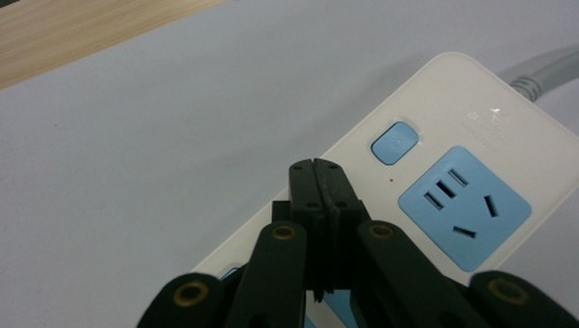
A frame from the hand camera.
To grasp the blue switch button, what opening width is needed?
0.011 m
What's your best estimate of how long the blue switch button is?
0.018 m
